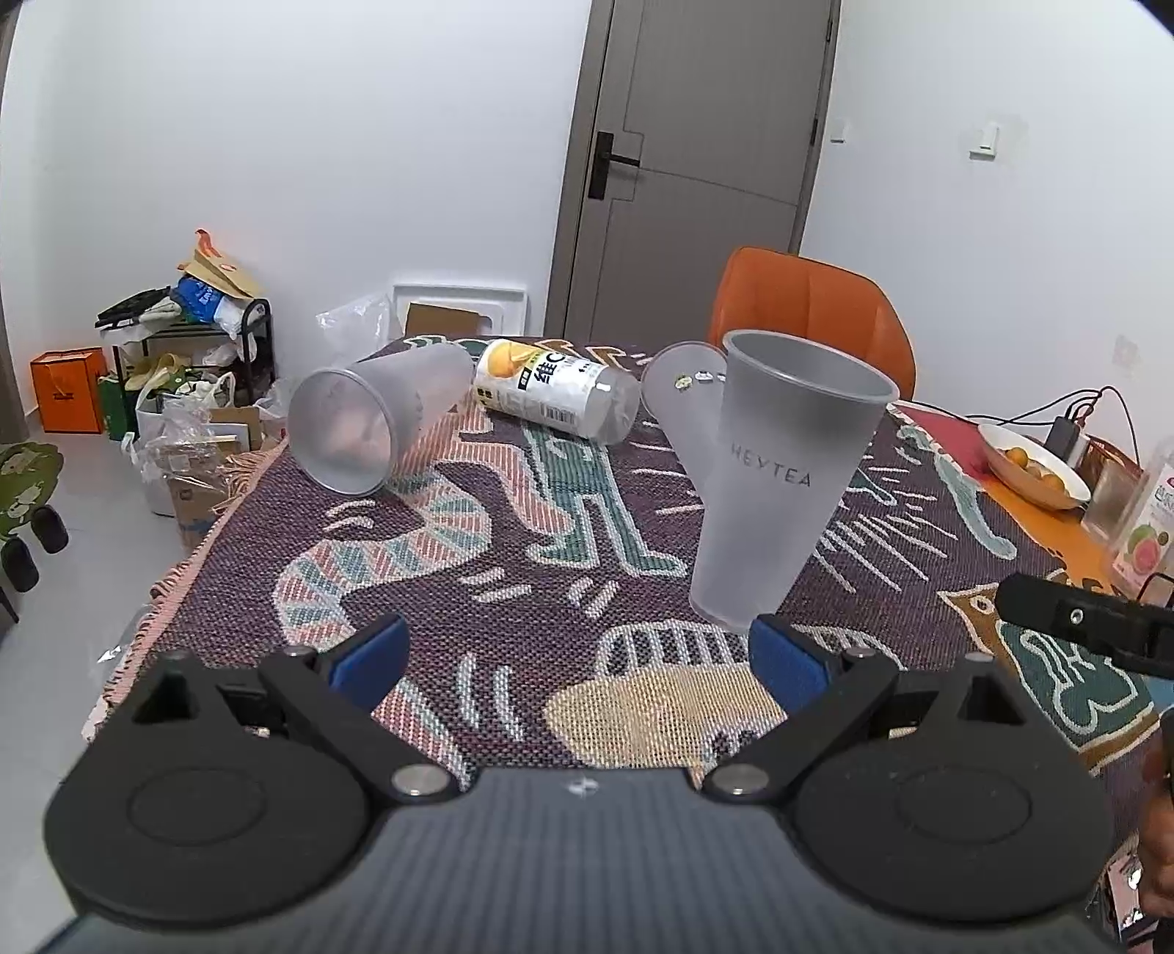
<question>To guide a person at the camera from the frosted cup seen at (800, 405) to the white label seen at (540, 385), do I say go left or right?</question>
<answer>Left</answer>
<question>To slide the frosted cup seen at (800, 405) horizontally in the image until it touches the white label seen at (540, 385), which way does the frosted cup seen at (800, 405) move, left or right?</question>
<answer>Left</answer>
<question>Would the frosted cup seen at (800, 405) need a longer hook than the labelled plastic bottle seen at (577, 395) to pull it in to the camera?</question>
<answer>No</answer>
